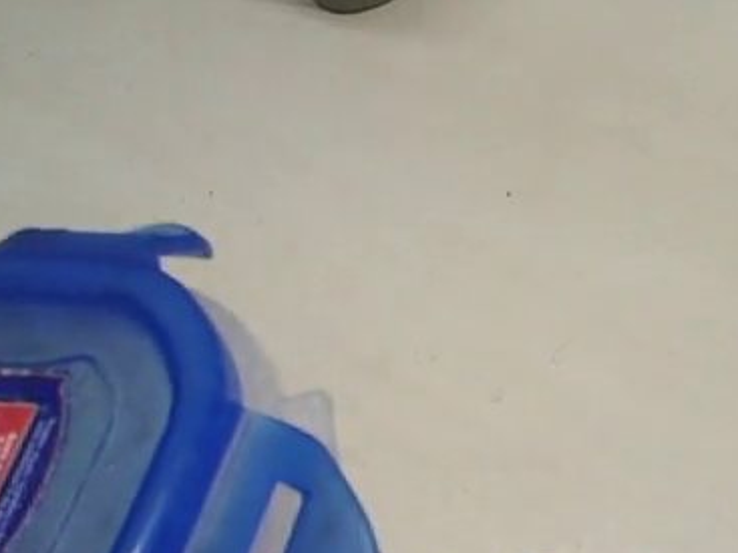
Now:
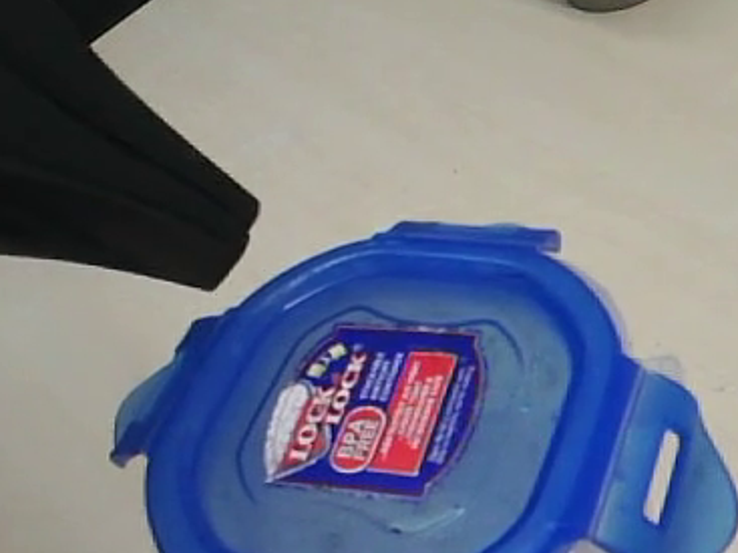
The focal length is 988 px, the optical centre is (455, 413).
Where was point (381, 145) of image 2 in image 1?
[123, 171]
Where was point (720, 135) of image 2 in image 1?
[477, 132]
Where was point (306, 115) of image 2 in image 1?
[40, 145]
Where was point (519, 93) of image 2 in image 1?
[269, 103]
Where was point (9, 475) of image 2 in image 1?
out of view
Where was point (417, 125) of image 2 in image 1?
[162, 146]
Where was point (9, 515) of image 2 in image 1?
out of view
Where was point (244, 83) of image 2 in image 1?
out of view
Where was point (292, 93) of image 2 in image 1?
[24, 122]
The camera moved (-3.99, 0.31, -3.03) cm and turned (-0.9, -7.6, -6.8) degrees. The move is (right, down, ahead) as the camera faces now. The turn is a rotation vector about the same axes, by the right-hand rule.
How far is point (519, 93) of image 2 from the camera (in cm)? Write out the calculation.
Same point in image 1: (269, 103)
Lens distortion: small
With the camera's turn undone = (269, 103) rotated by (0.9, 7.6, 6.8) degrees = (440, 78)
Shift in x = 440 − 519 = -79 px
Pixels from centre = 440 − 455 = -15 px
Depth = (focal length × move right − pixels from centre × move ahead) ÷ shift = (988 × (-3.99) − (-15) × (-3.03)) ÷ (-79) = (-3942.12 − 45.45) ÷ (-79) = -3987.57 ÷ (-79) = 50.5 cm
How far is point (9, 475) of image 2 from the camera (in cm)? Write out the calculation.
Same point in image 1: out of view, so can't triangulate
Depth ≈ 45.8 cm
